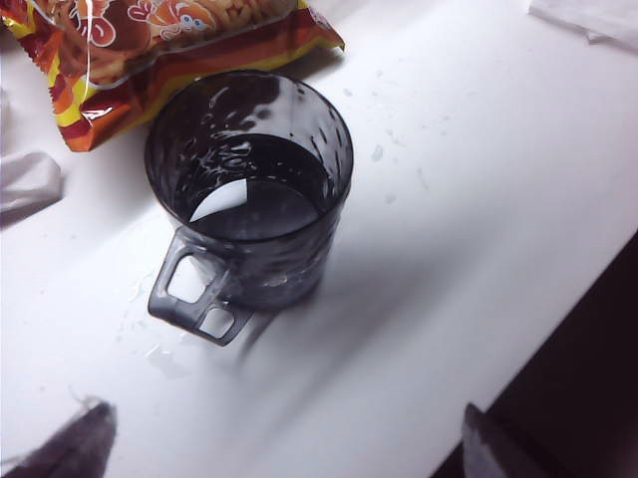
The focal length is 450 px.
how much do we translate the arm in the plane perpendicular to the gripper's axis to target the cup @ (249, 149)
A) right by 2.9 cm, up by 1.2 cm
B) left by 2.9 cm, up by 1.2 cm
B)
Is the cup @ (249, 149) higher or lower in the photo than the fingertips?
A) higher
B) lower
A)
